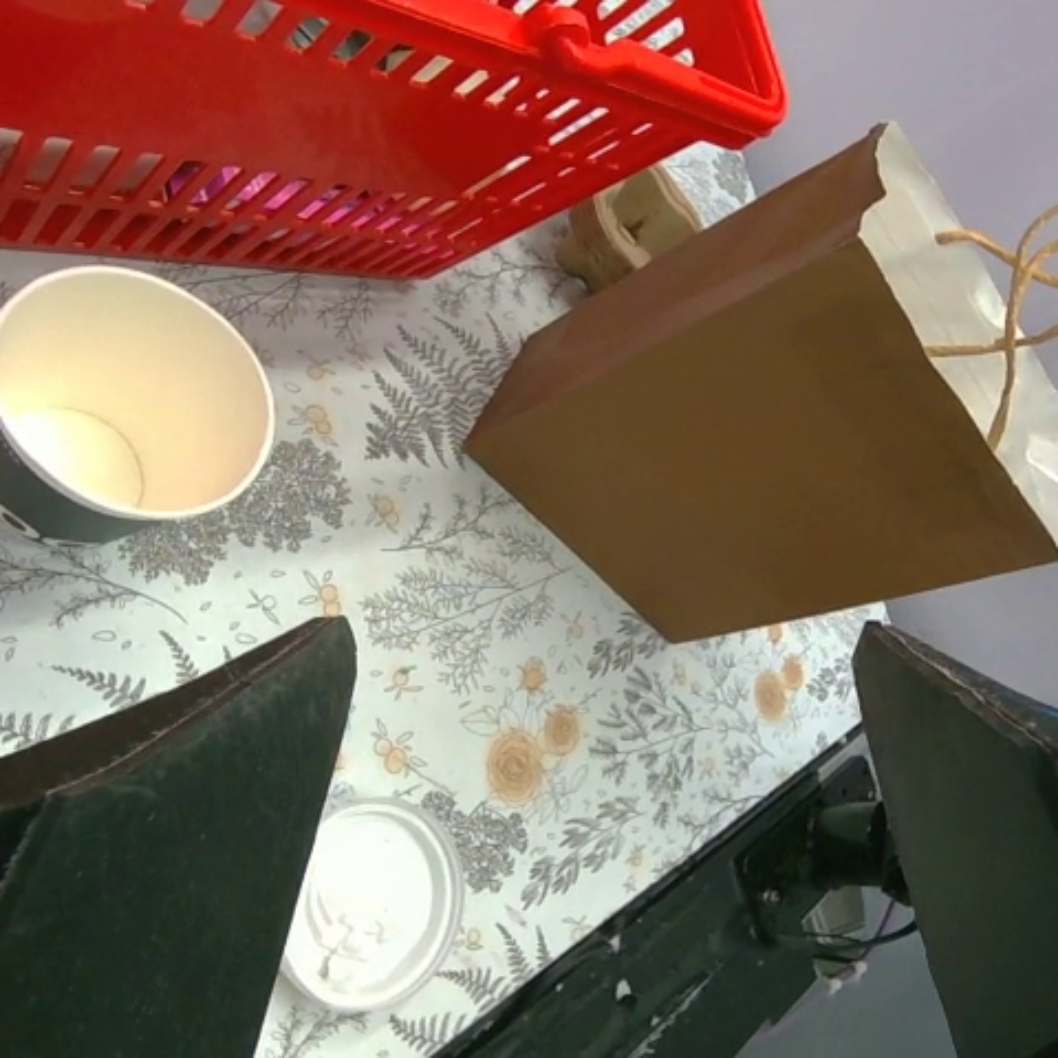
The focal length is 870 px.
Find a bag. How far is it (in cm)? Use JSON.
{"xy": [799, 419], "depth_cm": 41.8}
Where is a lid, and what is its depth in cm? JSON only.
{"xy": [382, 887], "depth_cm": 41.5}
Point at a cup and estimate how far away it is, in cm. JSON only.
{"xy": [128, 397], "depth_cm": 35.5}
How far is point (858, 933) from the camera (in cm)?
68.4
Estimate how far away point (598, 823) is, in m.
0.528
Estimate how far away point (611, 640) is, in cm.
57.2
